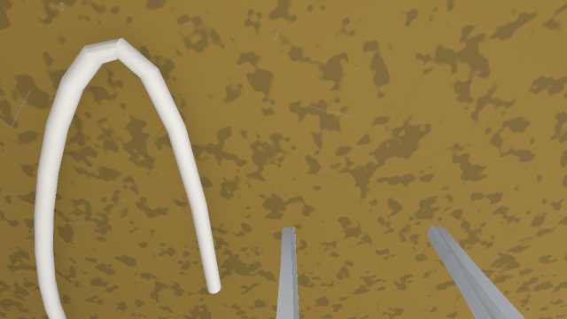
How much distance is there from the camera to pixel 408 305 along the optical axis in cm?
13.8

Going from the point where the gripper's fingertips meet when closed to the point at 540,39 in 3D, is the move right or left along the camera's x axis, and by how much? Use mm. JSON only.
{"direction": "right", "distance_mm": 44}

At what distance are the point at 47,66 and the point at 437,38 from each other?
0.114 metres

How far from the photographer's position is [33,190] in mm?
109

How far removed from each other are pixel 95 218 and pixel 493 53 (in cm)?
14.8

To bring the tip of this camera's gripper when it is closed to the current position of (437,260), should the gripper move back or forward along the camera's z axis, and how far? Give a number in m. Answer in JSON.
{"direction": "forward", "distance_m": 0.018}

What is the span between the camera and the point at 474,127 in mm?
95

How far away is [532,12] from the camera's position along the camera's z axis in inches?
3.12

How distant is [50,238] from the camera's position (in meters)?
0.116

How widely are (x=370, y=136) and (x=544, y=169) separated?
0.063 m

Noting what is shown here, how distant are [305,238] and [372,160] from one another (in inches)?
1.67

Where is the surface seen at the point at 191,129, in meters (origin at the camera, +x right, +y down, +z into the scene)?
(-0.030, -0.010, 0.097)

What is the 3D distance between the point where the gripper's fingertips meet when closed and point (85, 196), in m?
0.103

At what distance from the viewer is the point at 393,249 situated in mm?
121

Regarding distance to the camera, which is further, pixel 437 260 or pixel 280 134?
pixel 437 260

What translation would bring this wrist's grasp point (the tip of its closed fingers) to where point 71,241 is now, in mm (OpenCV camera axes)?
(-116, 8, 15)

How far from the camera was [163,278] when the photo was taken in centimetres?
13.1

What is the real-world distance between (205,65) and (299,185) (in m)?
0.051

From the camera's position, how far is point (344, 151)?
0.100 metres

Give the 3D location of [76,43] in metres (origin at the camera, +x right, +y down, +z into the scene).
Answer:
(-0.060, -0.033, 0.084)

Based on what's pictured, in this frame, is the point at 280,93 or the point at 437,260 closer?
the point at 280,93

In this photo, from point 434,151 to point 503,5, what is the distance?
44mm

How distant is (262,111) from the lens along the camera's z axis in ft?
0.307

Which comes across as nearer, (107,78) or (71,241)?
(107,78)

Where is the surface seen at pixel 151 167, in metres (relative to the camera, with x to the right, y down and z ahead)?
(-0.047, 0.003, 0.104)
